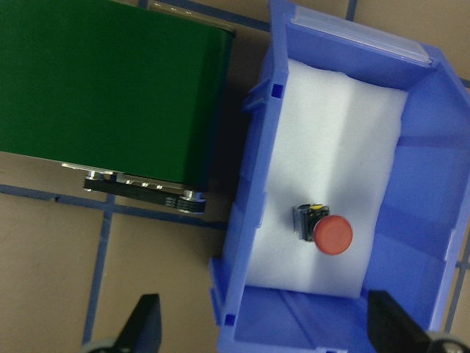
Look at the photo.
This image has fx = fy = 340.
Would a 29 cm advance of the TCP along its approach vector fall short of the red-capped button near column 332, row 231? no
Give the lateral move that would center the gripper on the red-capped button near column 332, row 231. (Unit: centimeters) right by 7.7 cm
